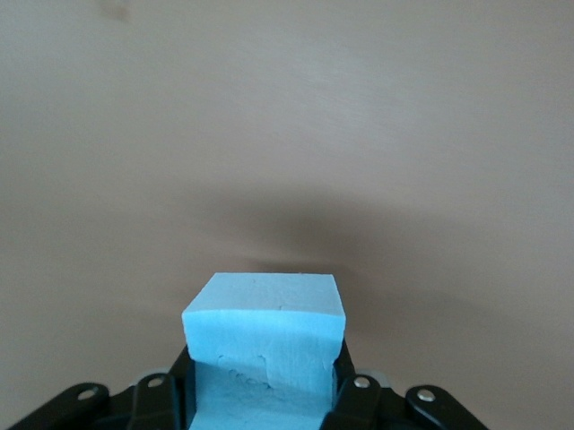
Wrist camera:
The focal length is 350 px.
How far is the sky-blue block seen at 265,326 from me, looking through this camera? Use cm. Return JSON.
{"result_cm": 12.6}
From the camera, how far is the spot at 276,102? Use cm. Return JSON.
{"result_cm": 24.0}
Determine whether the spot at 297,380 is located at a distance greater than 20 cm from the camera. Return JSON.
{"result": false}
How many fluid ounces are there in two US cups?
There are 16 US fluid ounces in two US cups.
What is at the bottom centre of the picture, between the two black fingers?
A light blue block
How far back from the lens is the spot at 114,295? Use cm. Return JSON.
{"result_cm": 28.1}
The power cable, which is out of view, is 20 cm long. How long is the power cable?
20 cm
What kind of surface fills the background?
A plain, smooth, pale surface
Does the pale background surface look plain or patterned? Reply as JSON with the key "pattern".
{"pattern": "plain"}
